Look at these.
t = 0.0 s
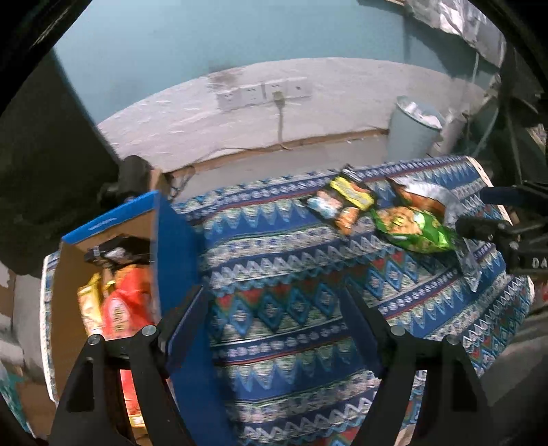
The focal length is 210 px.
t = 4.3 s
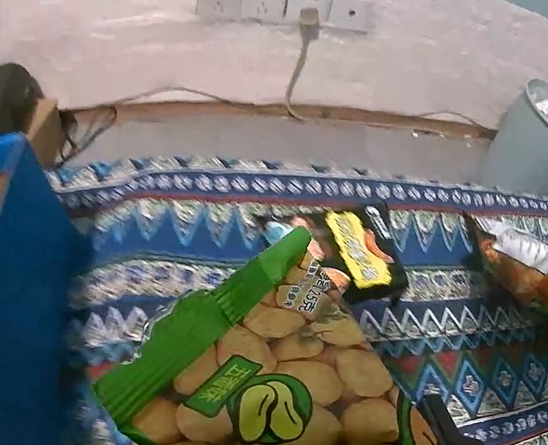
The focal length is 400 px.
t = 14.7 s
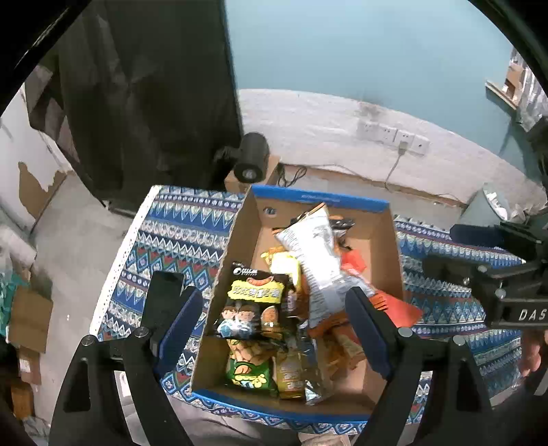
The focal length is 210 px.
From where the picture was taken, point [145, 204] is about 44.2 cm away.
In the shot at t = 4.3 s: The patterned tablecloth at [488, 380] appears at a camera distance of 25.7 cm.
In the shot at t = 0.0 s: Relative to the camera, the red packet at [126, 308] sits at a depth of 15.6 cm.
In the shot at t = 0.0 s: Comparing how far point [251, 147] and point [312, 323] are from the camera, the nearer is point [312, 323].
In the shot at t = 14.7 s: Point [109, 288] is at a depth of 33.1 cm.
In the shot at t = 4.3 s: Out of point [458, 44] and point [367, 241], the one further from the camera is point [458, 44].
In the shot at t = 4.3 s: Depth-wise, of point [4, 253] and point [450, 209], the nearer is point [4, 253].
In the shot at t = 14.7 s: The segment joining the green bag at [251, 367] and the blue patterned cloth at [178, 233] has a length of 30.1 cm.
